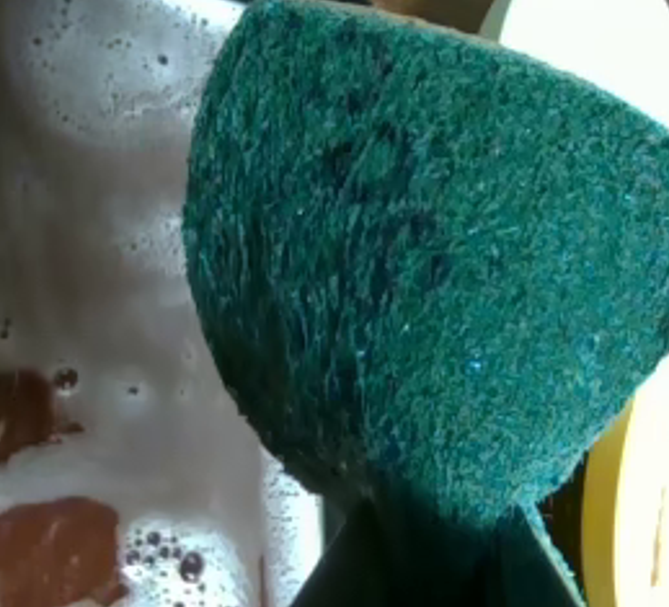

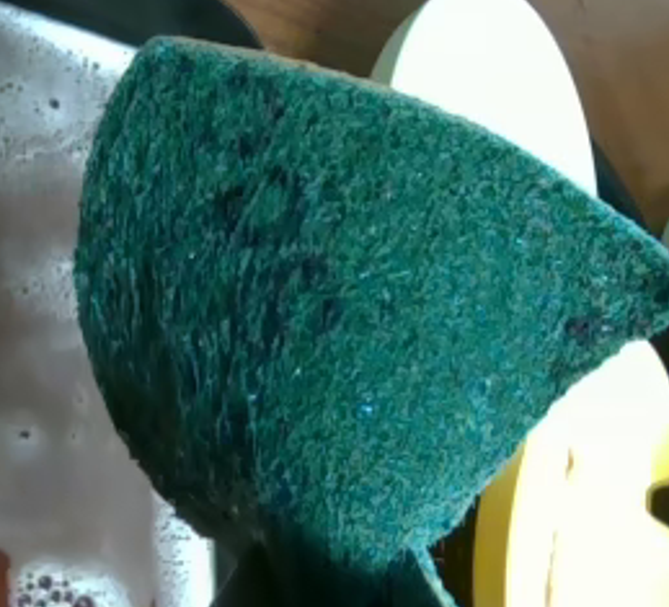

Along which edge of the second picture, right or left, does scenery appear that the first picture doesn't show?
right
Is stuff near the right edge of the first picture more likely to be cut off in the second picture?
no
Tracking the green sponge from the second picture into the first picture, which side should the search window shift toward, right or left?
right
